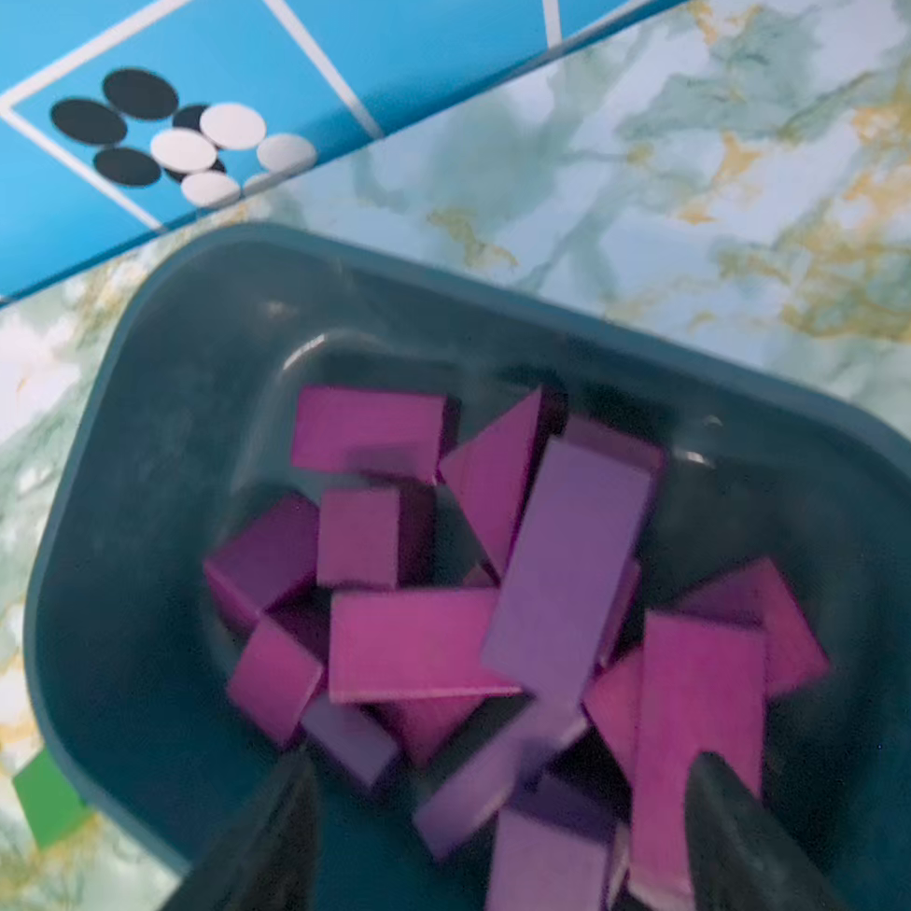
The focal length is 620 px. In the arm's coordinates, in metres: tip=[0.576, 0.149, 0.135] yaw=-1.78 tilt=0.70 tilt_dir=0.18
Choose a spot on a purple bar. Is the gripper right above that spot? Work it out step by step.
Purple bar: at (339, 726)
Spot straight below the gripper: (565, 697)
Offset right in the image: about -0.074 m
Offset up in the image: about -0.017 m
Image right, in the arm's axes = (cos(yaw), sin(yaw)) = (cos(-1.78), sin(-1.78)) = (-0.208, -0.978)
Image up, in the arm's axes = (-sin(yaw), cos(yaw)) = (0.978, -0.208)
Move = offset right * image right + offset up * image up = -0.074 * (-0.208, -0.978) + (-0.017) * (0.978, -0.208) = (-0.001, 0.076) m
Goal = tip + move = (0.576, 0.149) + (-0.001, 0.076) = (0.575, 0.225) m
Distance to move = sqrt((-0.001)^2 + 0.076^2) = 0.076 m
Lined up (within 0.02 m)? 0.076 >= 0.02, so no
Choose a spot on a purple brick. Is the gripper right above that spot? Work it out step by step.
Purple brick: at (588, 500)
Spot straight below the gripper: (565, 697)
Offset right in the image: about 0.007 m
Offset up in the image: about 0.047 m
Image right, in the arm's axes = (cos(yaw), sin(yaw)) = (cos(-1.78), sin(-1.78)) = (-0.208, -0.978)
Image up, in the arm's axes = (-sin(yaw), cos(yaw)) = (0.978, -0.208)
Move = offset right * image right + offset up * image up = 0.007 * (-0.208, -0.978) + 0.047 * (0.978, -0.208) = (0.045, -0.017) m
Goal = tip + move = (0.576, 0.149) + (0.045, -0.017) = (0.621, 0.132) m
Distance to move = sqrt(0.045^2 + (-0.017)^2) = 0.048 m
Lined up (within 0.02 m)? 0.048 >= 0.02, so no
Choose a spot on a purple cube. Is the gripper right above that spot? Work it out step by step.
Purple cube: at (264, 567)
Spot straight below the gripper: (565, 697)
Offset right in the image: about -0.109 m
Offset up in the image: about 0.028 m
Image right, in the arm's axes = (cos(yaw), sin(yaw)) = (cos(-1.78), sin(-1.78)) = (-0.208, -0.978)
Image up, in the arm's axes = (-sin(yaw), cos(yaw)) = (0.978, -0.208)
Move = offset right * image right + offset up * image up = -0.109 * (-0.208, -0.978) + 0.028 * (0.978, -0.208) = (0.050, 0.101) m
Goal = tip + move = (0.576, 0.149) + (0.050, 0.101) = (0.626, 0.250) m
Distance to move = sqrt(0.050^2 + 0.101^2) = 0.113 m
Lined up (within 0.02 m)? 0.113 >= 0.02, so no
